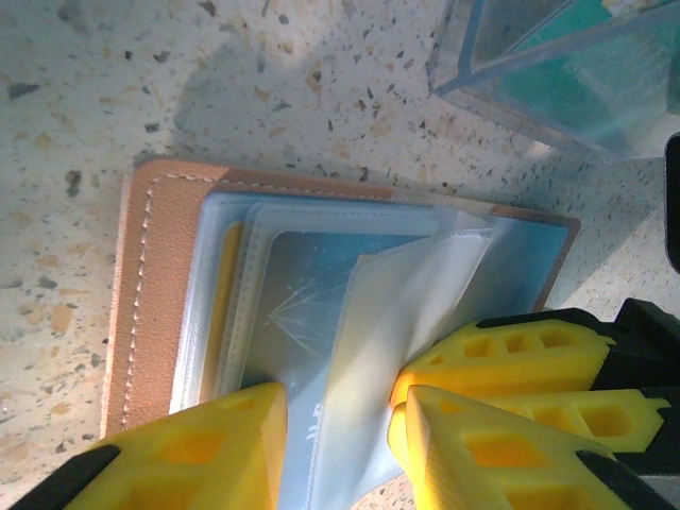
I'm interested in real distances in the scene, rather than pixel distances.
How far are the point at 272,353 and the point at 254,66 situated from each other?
0.057 meters

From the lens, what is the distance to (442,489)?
61 millimetres

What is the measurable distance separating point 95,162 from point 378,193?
0.058 meters

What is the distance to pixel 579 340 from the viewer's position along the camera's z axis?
0.405 ft

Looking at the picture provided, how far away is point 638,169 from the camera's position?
0.187 meters

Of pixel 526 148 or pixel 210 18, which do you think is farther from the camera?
pixel 526 148

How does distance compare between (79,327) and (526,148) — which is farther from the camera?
(526,148)

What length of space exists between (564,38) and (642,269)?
220 millimetres

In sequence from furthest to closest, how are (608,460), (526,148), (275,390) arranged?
1. (526,148)
2. (275,390)
3. (608,460)

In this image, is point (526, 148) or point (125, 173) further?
point (526, 148)

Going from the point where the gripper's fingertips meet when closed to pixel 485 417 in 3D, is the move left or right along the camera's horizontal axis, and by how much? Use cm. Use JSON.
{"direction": "right", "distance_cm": 2.4}

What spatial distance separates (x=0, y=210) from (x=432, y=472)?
79 millimetres

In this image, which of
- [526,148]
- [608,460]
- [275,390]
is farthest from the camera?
[526,148]

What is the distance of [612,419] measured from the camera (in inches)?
3.89

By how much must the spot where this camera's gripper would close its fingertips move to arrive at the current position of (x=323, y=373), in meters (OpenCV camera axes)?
(-0.005, -0.005, 0.009)

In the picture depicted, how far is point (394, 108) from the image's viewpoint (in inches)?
3.78

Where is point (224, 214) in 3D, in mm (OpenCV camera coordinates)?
(-20, -7, 73)

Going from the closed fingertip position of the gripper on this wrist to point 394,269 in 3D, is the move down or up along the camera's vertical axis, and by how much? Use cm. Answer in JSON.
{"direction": "up", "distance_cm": 3.0}

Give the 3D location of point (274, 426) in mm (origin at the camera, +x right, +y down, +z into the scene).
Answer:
(-13, 33, 80)

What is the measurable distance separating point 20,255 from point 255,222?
3.7 centimetres

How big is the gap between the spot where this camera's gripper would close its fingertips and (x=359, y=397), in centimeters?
2.5

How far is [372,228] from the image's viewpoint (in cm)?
9.4

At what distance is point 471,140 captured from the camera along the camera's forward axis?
11.5cm

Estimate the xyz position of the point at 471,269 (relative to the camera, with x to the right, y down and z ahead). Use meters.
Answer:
(0.041, 0.005, 0.130)

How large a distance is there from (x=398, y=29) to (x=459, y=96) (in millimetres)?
26

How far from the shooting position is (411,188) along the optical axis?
109 mm

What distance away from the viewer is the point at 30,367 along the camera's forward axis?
0.073m
